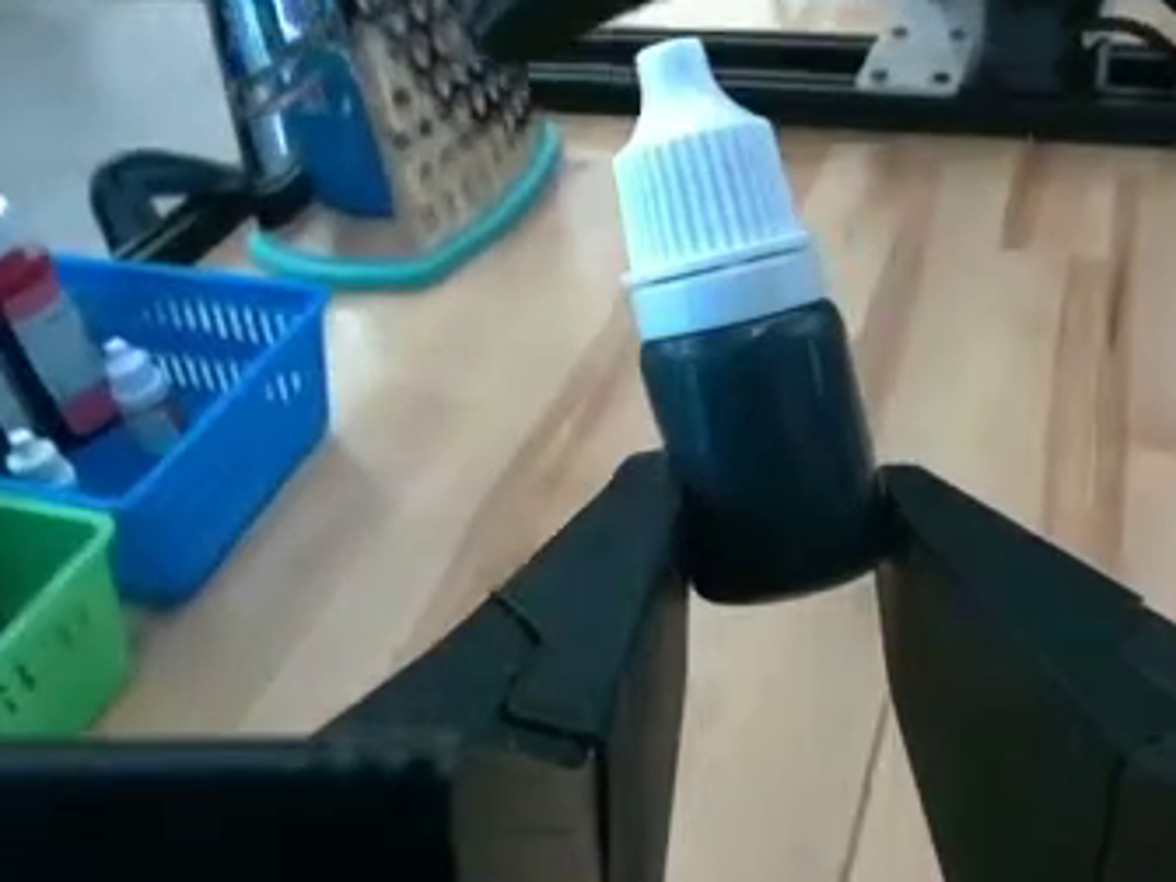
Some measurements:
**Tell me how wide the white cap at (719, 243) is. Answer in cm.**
approximately 1.4 cm

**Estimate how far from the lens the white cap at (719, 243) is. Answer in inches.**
approximately 3.6 in

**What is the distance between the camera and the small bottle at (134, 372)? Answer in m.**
approximately 0.399 m

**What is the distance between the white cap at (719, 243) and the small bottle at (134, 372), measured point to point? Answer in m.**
approximately 0.365 m

